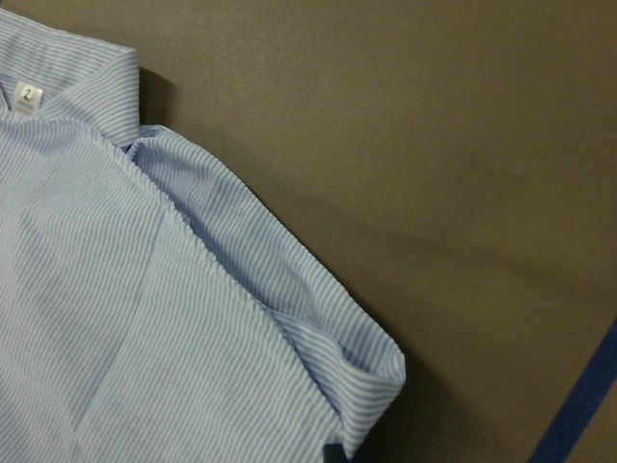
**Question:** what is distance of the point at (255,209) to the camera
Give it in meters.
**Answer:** 0.212 m

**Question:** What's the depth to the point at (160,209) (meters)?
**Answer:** 0.212 m

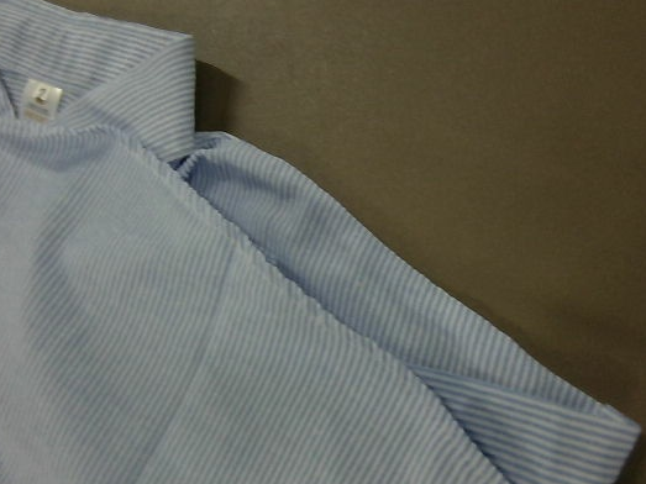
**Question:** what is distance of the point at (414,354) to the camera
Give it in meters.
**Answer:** 0.192 m

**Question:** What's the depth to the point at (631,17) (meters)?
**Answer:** 0.180 m

